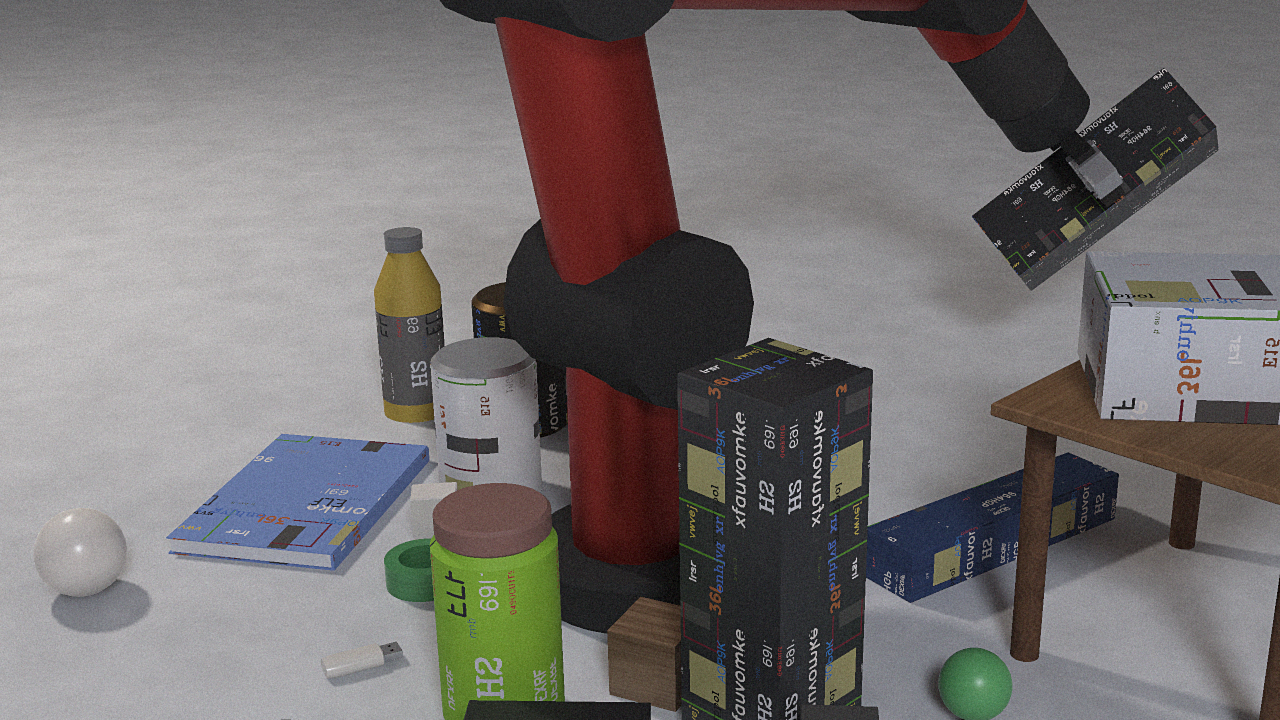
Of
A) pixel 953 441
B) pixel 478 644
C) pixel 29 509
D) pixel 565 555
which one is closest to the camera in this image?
pixel 478 644

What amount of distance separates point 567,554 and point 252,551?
0.743ft

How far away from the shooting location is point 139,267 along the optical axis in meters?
1.674

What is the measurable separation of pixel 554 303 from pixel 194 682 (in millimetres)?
305

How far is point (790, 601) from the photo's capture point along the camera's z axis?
77.6cm

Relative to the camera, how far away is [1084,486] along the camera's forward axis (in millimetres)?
1044

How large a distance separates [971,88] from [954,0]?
0.121 metres

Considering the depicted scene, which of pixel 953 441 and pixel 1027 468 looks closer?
pixel 1027 468

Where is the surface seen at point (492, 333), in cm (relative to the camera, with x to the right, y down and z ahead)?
(-11.3, -2.0, 119.3)

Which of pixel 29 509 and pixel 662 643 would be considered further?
pixel 29 509

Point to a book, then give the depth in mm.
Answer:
(301,502), 1099 mm

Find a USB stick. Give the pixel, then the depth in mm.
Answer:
[359,659], 909 mm

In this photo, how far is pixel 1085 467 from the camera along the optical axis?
3.515 feet

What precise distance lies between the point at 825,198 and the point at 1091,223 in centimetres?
66.0

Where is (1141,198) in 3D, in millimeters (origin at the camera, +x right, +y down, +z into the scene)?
(407, -131, 1262)

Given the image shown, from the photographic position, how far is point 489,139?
2.215 meters

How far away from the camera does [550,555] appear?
81.7cm

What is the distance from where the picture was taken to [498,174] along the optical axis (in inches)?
79.65

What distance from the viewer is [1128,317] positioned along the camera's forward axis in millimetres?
808
